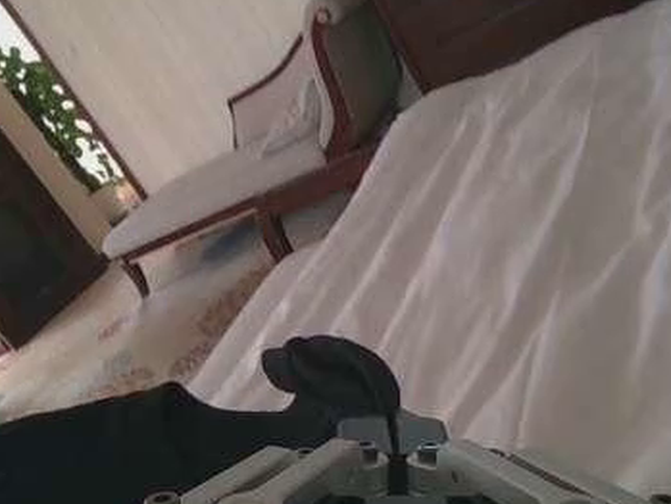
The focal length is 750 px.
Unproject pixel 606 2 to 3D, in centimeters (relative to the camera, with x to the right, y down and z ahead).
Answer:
(96.9, -89.0, 265.9)

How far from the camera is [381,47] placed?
318.6cm

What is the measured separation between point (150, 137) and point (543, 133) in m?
3.424

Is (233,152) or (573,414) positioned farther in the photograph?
(233,152)

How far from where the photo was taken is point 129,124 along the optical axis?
419.6 centimetres

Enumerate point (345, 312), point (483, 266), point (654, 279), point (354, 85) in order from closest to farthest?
point (654, 279), point (483, 266), point (345, 312), point (354, 85)

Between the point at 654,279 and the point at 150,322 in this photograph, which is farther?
the point at 150,322

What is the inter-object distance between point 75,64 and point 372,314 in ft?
12.108

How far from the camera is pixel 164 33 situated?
12.561ft

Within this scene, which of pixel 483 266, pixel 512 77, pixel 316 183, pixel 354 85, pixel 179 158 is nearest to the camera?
pixel 483 266

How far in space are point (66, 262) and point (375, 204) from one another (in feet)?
13.143

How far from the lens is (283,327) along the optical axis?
0.986m

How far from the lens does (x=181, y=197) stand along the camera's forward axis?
361.1cm

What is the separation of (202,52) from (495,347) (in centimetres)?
340.2

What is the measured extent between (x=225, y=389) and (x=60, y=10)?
143.09 inches

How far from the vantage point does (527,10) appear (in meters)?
2.770

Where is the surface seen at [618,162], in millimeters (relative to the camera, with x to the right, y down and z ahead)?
(336, -106, 884)

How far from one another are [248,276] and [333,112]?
0.800m

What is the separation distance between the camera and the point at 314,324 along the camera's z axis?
3.130 feet

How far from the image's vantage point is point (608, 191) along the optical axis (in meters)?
0.839

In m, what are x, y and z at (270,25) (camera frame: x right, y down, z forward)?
(-0.314, -1.085, 3.621)

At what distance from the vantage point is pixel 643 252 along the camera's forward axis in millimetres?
702
